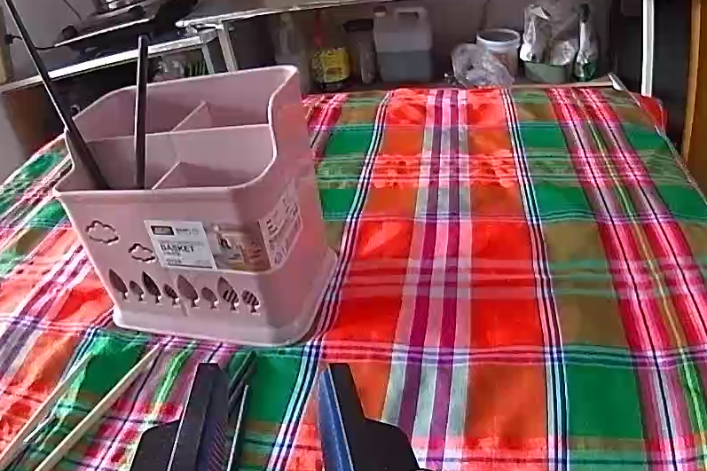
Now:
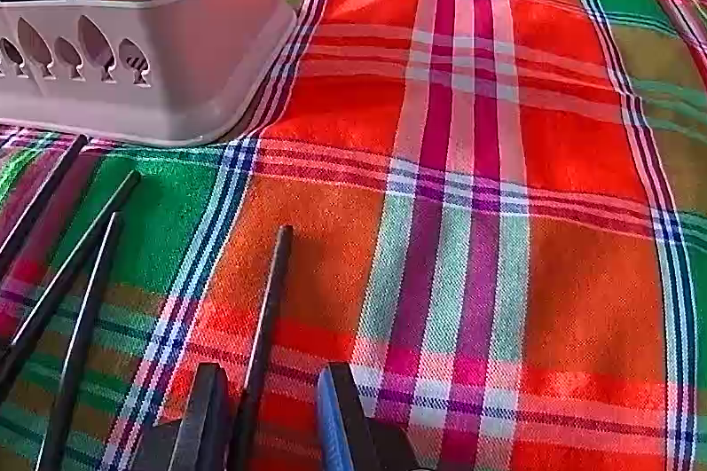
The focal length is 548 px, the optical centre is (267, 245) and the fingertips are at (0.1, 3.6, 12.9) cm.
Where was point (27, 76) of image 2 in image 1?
[179, 306]
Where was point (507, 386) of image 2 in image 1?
[456, 446]
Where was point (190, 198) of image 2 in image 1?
[288, 374]
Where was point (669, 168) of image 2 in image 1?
[562, 320]
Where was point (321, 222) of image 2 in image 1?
[358, 381]
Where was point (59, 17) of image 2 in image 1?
[206, 276]
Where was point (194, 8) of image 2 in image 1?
[283, 272]
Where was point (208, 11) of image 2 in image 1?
[290, 271]
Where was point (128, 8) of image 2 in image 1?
[248, 275]
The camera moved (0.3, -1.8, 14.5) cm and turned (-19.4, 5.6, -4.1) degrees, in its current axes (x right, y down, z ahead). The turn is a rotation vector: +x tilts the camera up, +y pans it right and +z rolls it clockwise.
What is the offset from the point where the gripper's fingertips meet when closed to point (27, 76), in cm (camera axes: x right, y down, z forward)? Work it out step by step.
Same point in image 1: (179, 306)
Lens distortion: too large to triangulate
Estimated depth ≈ 18.7 cm
Right of the camera ≈ -9.1 cm
Down from the camera ≈ -6.4 cm
Offset = (right, down, depth) − fingertips = (-9.1, -6.4, 18.7) − (0.1, 3.6, 12.9) = (-9.2, -10.0, 5.8) cm
Would the fingertips close on that exact spot? no
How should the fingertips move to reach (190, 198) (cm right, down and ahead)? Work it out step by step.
Same point in image 1: (288, 374)
Lens distortion: small
Corrected for the turn = (288, 374) rotated by (19.4, -5.6, 4.1) degrees = (232, 185)
Shift in x = 232 − 190 = 42 px
Pixels from centre = 232 − 267 = -35 px
Depth = (focal length × move right − pixels from centre × move ahead) / shift = (548 × 0.3 − (-35) × 14.5) / 42 = (164.4 − (-507.5)) / 42 = 671.9 / 42 = 16.0 cm
Right of the camera = (x − centre x) × depth / focal length = (190 − 267) × 16.0 / 548 = -2.2 cm
Down from the camera = (y − centre y) × depth / focal length = (198 − 245) × 16.0 / 548 = -1.4 cm
Offset = (right, down, depth) − fingertips = (-2.2, -1.4, 16.0) − (0.1, 3.6, 12.9) = (-2.3, -5.0, 3.1) cm
Would the fingertips close on that exact spot? no
